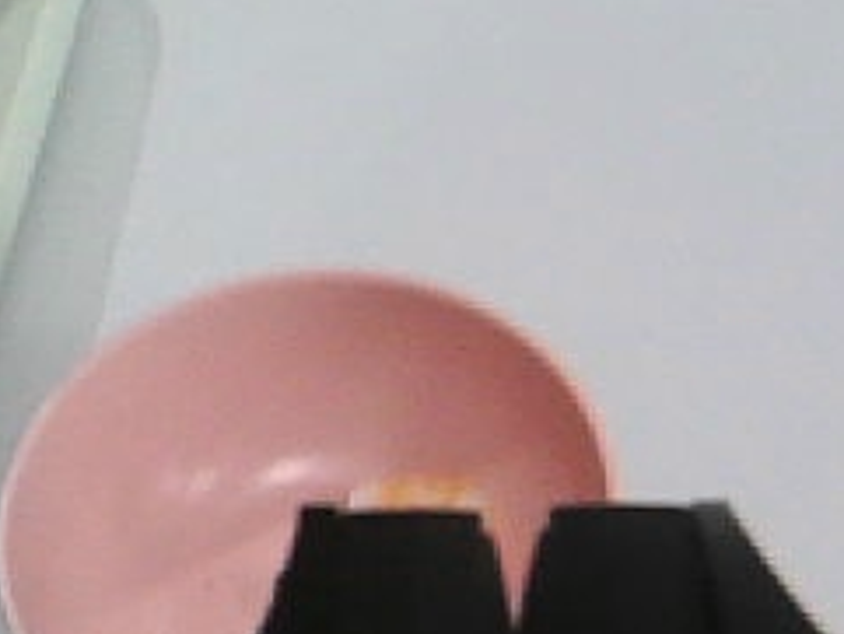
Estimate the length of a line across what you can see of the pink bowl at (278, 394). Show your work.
True size ≈ 13.3 cm
Edges: (9, 619), (544, 357)
Apparent size = √((544 - 9)² + (619 - 357)²) = 596 px
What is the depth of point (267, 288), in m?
0.42
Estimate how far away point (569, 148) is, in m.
0.54
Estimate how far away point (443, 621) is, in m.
0.10
